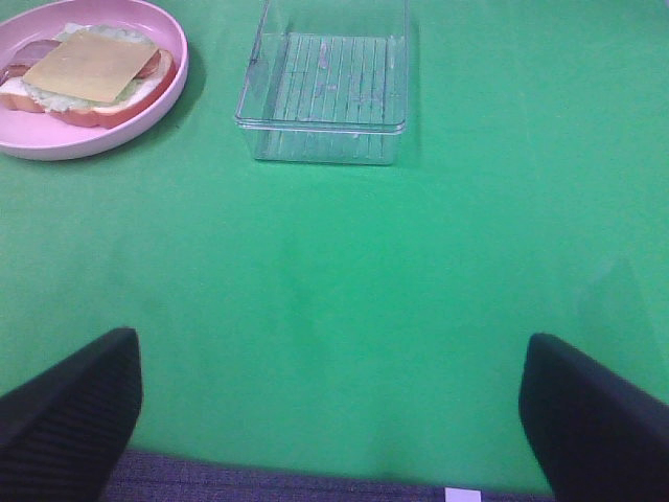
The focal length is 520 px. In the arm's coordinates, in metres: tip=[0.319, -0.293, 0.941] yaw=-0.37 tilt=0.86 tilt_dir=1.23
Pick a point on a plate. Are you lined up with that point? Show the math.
Plate: at (105, 140)
Where the gripper would land if lowered straight down: (336, 459)
Offset right in the picture ≈ -0.183 m
Offset up in the picture ≈ 0.236 m
Picture right, in the arm's axes = (cos(yaw), sin(yaw)) = (cos(-0.37), sin(-0.37)) = (0.932, -0.362)
Picture up, in the arm's axes = (-sin(yaw), cos(yaw)) = (0.362, 0.932)
Move = offset right × picture right + offset up × picture up = -0.183 × (0.932, -0.362) + 0.236 × (0.362, 0.932) = (-0.085, 0.286) m
Goal = tip + move = (0.319, -0.293) + (-0.085, 0.286) = (0.234, -0.007) m
Length of the move = √((-0.085)² + 0.286²) = 0.298 m
Lined up (within 0.02 m)? 0.298 ≥ 0.02, so no
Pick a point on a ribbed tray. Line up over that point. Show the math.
Ribbed tray: at (323, 93)
Where the gripper would land if lowered straight down: (336, 459)
Offset right in the picture ≈ -0.010 m
Offset up in the picture ≈ 0.304 m
Picture right, in the arm's axes = (cos(yaw), sin(yaw)) = (cos(-0.37), sin(-0.37)) = (0.932, -0.362)
Picture up, in the arm's axes = (-sin(yaw), cos(yaw)) = (0.362, 0.932)
Move = offset right × picture right + offset up × picture up = -0.010 × (0.932, -0.362) + 0.304 × (0.362, 0.932) = (0.101, 0.287) m
Goal = tip + move = (0.319, -0.293) + (0.101, 0.287) = (0.420, -0.006) m
Length of the move = √(0.101² + 0.287²) = 0.304 m
Lined up to begin with (within 0.02 m)? 0.304 ≥ 0.02, so no
